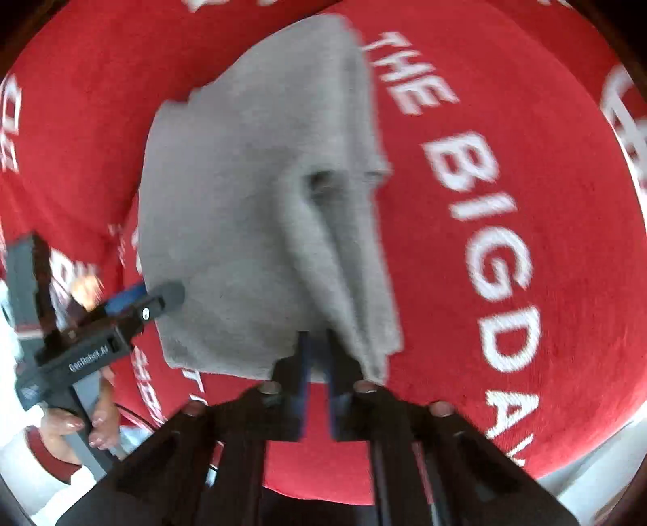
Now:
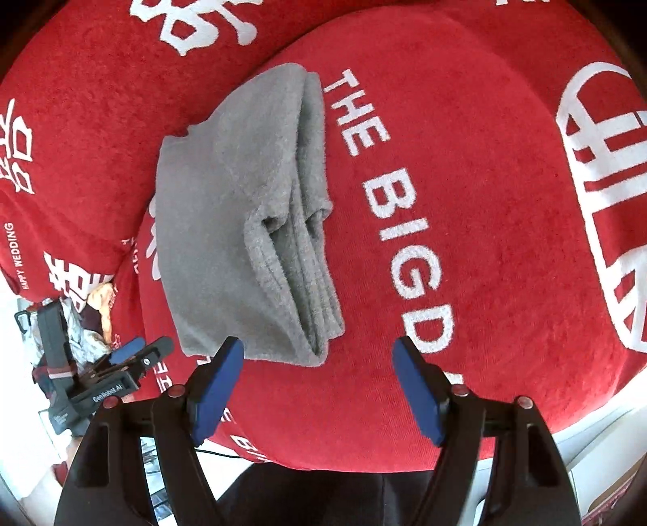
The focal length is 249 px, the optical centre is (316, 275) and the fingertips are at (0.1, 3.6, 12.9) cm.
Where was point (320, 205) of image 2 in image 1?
[377, 167]
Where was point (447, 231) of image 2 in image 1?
[537, 214]
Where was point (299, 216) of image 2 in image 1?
[351, 177]
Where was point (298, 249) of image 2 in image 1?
[351, 223]
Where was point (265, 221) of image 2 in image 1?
[311, 178]
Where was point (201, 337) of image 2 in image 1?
[192, 345]
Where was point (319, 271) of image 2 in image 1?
[375, 257]
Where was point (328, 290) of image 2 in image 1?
[384, 286]
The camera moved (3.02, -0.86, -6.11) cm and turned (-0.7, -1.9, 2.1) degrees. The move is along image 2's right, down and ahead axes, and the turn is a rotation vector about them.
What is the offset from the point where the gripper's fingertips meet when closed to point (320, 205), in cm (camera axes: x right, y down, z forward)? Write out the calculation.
In image 1: (377, 167)
Lens distortion: small
With the camera's turn undone = (377, 167) rotated by (0.7, 1.9, -2.1) degrees = (382, 160)
Shift in x = 382 - 320 = 62 px
Pixels from centre = 382 - 316 = 66 px
Depth = (focal length * move right - pixels from centre * move ahead) / shift = (249 * 3.02 - 66 * (-6.11)) / 62 = (751.98 - (-403.26)) / 62 = 1155.24 / 62 = 18.6 cm
Right of the camera = (x - centre x) * depth / focal length = (320 - 316) * 18.6 / 249 = 0.3 cm
Down from the camera = (y - centre y) * depth / focal length = (205 - 275) * 18.6 / 249 = -5.2 cm
From the fingertips = (right, down, depth) - fingertips = (0.3, -5.2, 18.6) - (0.1, 3.6, 12.9) = (0.2, -8.8, 5.7) cm
Would the fingertips close on that exact spot? no
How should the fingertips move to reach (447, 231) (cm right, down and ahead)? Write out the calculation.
In image 1: (537, 214)
Lens distortion: too large to triangulate
Depth by eye: about 14.8 cm
Right of the camera: about 8.7 cm
Down from the camera: about -2.9 cm
From the fingertips = (right, down, depth) - fingertips = (8.7, -2.9, 14.8) - (0.1, 3.6, 12.9) = (8.6, -6.5, 1.9) cm
Would the fingertips close on that exact spot? no
